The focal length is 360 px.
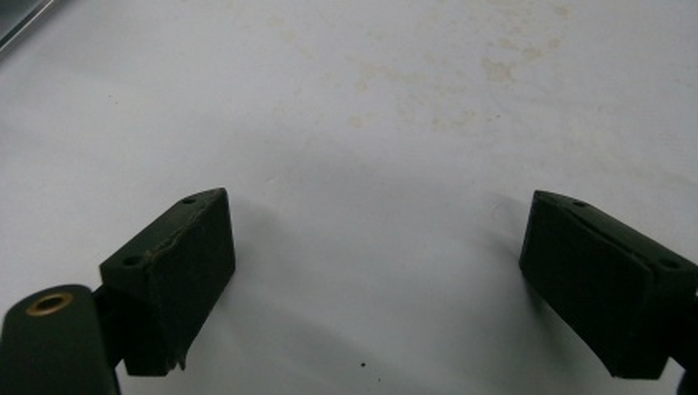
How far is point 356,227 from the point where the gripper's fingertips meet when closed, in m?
0.007

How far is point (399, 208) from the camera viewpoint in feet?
0.375

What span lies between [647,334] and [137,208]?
0.436 feet

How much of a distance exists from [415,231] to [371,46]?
80 mm

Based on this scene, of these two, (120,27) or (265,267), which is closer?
(265,267)

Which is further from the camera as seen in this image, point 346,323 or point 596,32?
point 596,32

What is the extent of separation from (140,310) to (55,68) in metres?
0.131

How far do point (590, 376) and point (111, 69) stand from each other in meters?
0.190

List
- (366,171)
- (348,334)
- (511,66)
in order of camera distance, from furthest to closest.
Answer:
1. (511,66)
2. (366,171)
3. (348,334)

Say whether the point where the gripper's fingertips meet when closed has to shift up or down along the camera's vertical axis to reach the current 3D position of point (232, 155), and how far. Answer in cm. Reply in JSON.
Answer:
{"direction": "up", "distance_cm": 2.1}

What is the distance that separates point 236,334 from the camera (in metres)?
0.099

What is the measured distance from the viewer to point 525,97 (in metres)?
0.134

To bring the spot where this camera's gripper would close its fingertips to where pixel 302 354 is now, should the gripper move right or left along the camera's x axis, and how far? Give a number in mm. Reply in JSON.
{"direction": "left", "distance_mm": 21}

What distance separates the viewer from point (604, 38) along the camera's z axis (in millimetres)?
148

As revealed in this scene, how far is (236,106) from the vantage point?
132 mm

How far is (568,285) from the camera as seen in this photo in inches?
2.96

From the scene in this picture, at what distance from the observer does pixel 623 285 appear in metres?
0.062

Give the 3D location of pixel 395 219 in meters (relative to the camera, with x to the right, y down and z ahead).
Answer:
(0.015, 0.007, 0.112)

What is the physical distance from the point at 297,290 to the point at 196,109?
0.077 metres

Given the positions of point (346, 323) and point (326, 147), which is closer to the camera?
point (346, 323)

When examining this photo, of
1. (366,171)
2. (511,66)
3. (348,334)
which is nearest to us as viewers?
(348,334)

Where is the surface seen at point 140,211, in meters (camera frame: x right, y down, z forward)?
(-0.067, 0.005, 0.114)

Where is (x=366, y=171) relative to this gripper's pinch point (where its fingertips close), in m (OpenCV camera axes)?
(-0.003, -0.015, 0.007)

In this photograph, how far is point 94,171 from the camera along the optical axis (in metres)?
0.121

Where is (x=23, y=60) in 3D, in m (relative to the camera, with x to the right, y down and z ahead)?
(-0.129, -0.054, 0.141)

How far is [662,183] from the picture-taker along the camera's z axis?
0.119 meters

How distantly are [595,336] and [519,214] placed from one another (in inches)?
1.97
